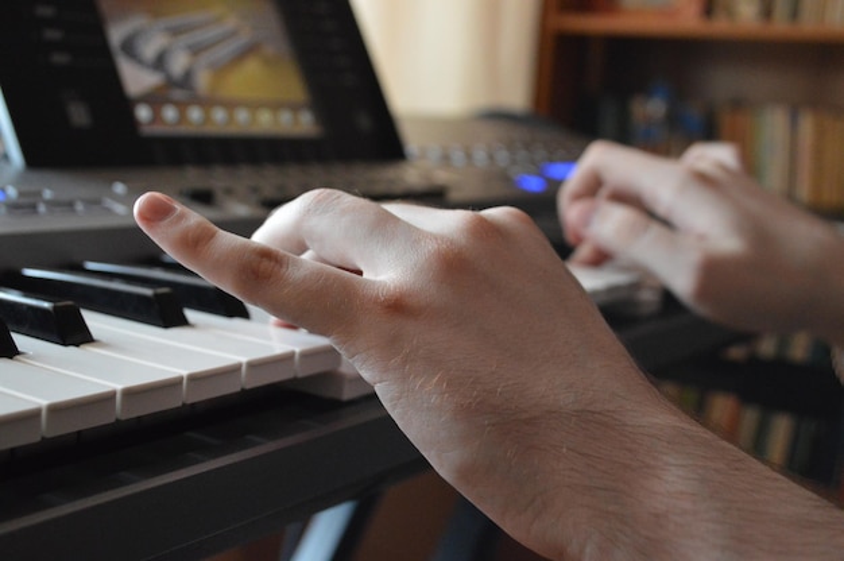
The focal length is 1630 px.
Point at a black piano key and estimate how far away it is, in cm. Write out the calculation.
Pixel: (179, 285)
Edge pixels: (82, 263), (248, 312)
Apparent span = sqrt((248 - 82)^2 + (312 - 263)^2) = 173 px
Actual span ≈ 6.5 cm
Distance from the camera = focal length * actual span / apparent span = 1630 * 6.5 / 173 = 61.2 cm
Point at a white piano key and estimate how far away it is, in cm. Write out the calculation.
Pixel: (212, 343)
Edge pixels: (82, 313), (293, 370)
Apparent span = sqrt((293 - 82)^2 + (370 - 313)^2) = 219 px
Actual span ≈ 7.3 cm
Distance from the camera = focal length * actual span / apparent span = 1630 * 7.3 / 219 = 54.3 cm
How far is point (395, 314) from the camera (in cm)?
51.4
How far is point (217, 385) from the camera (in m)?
0.523
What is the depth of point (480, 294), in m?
0.539
